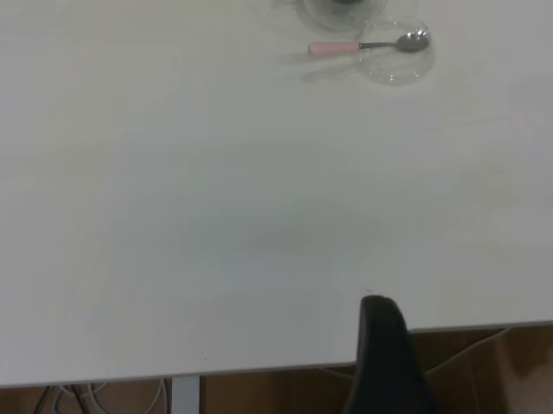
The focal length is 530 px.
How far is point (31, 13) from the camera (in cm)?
60.8
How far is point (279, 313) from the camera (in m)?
0.46
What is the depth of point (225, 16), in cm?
60.6
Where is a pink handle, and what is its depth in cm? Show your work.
Position in the image: (321, 47)
Endpoints: (307, 49), (358, 48)
Span in pixels = √((358 − 307)² + (49 − 48)²) = 51 px
Physical span ≈ 5.6 cm
Distance = focal length × physical span / span in pixels = 530 × 5.6 / 51 = 58.2 cm
